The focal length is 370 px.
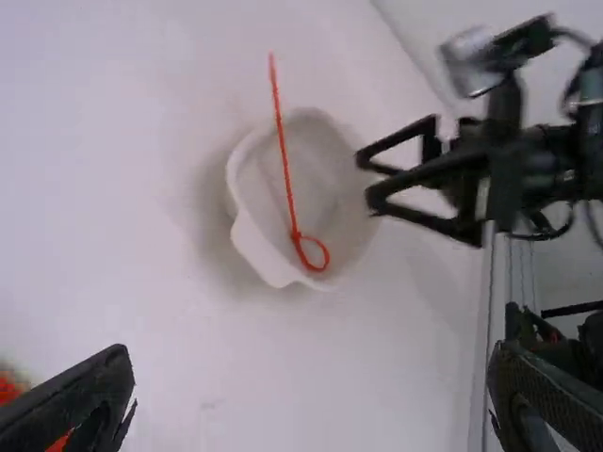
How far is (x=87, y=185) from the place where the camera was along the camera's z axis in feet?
0.78

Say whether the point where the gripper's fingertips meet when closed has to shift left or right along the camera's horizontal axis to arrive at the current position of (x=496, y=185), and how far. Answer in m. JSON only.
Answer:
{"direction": "right", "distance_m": 0.113}

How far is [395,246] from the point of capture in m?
0.47

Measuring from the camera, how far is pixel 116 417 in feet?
0.28

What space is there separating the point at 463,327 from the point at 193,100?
437mm

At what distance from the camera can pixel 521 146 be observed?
248mm

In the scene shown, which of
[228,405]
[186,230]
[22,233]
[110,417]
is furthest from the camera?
[186,230]

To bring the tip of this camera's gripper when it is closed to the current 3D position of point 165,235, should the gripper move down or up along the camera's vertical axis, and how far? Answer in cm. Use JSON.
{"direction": "up", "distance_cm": 3.0}

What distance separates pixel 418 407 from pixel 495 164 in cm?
27.4

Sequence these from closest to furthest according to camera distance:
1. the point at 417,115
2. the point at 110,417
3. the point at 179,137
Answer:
the point at 110,417
the point at 179,137
the point at 417,115

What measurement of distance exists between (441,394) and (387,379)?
0.09 meters

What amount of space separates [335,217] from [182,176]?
0.17m

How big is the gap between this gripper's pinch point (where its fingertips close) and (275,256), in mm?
176

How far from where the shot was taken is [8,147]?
217 millimetres

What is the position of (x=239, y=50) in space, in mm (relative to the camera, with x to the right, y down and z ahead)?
(-78, -199, 406)

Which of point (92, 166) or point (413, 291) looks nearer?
point (92, 166)

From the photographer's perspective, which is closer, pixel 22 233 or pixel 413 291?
pixel 22 233

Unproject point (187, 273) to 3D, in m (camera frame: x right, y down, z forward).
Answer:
(-0.087, 0.032, 0.263)

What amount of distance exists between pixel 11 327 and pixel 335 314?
0.24 meters

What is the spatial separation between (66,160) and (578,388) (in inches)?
10.92

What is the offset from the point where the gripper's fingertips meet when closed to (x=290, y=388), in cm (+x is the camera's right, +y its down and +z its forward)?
(-1.5, 8.8, 18.8)

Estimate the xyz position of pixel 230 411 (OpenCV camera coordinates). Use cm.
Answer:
(-5.3, 12.2, 24.5)

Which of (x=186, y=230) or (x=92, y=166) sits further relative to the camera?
(x=186, y=230)

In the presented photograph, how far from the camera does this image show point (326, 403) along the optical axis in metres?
0.30

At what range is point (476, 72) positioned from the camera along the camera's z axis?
23.9 centimetres

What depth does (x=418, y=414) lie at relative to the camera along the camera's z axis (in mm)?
372

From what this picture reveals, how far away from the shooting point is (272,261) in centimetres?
26.5
